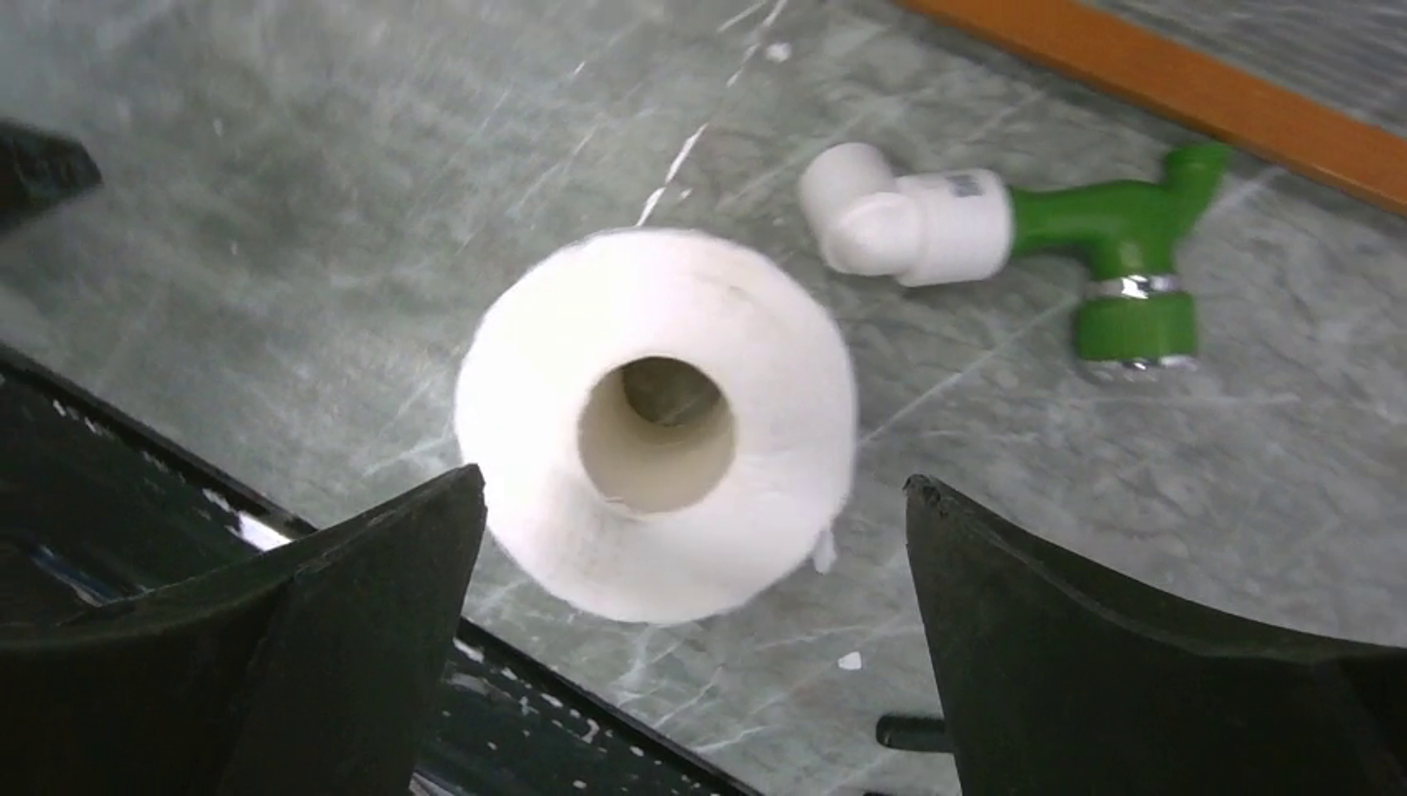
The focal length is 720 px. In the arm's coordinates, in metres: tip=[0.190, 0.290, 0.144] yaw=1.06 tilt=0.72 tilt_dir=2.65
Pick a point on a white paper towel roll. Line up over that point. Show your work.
White paper towel roll: at (657, 518)
Going straight down, the gripper lands at: (709, 390)
Gap right in the picture: about -0.010 m
Gap up in the picture: about -0.018 m
Picture right, in the arm's axes = (cos(yaw), sin(yaw)) = (cos(1.06), sin(1.06)) = (0.489, 0.872)
Picture up, in the arm's axes = (-sin(yaw), cos(yaw)) = (-0.872, 0.489)
Move = gap right * picture right + gap up * picture up = -0.010 * (0.489, 0.872) + (-0.018) * (-0.872, 0.489) = (0.011, -0.018) m
New position = tip + move = (0.190, 0.290) + (0.011, -0.018) = (0.201, 0.272) m
Distance to move = sqrt(0.011^2 + (-0.018)^2) = 0.021 m
Lined up to begin with (within 0.02 m)? 0.021 >= 0.02, so no
